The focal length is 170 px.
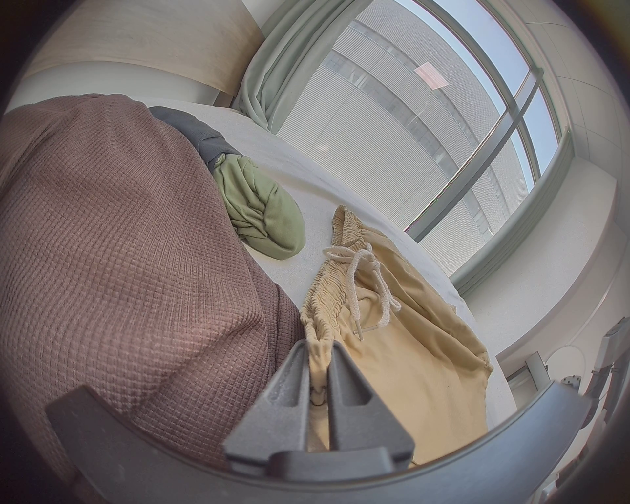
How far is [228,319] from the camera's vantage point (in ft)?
0.213

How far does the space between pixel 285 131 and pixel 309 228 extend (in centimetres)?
106.1

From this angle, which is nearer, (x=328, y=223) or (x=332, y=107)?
(x=328, y=223)

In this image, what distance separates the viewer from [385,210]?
4.181 ft

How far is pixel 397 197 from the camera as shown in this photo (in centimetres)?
121.8

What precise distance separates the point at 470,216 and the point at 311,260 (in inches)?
67.60

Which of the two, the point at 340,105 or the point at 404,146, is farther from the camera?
the point at 404,146

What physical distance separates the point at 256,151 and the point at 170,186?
34.4cm

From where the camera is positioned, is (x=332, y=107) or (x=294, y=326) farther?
(x=332, y=107)

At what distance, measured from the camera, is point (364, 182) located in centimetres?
116.2

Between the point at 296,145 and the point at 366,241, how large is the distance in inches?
42.06

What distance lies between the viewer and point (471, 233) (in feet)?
4.094

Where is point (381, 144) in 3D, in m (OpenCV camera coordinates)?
(0.454, -0.737, 1.006)

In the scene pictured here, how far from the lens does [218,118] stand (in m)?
0.420

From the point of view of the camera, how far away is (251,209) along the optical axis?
0.479ft

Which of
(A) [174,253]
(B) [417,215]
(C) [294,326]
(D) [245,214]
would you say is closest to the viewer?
(A) [174,253]

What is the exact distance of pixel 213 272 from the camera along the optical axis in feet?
0.251

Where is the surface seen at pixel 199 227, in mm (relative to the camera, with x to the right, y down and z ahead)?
(-64, -14, 83)

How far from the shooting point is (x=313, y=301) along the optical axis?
105mm

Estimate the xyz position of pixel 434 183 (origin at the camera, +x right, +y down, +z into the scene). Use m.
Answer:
(0.956, -0.548, 1.137)

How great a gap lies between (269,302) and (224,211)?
0.232 ft

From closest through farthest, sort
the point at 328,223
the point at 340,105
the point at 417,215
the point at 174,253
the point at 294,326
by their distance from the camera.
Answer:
the point at 174,253, the point at 294,326, the point at 328,223, the point at 340,105, the point at 417,215

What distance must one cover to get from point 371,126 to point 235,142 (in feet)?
3.348
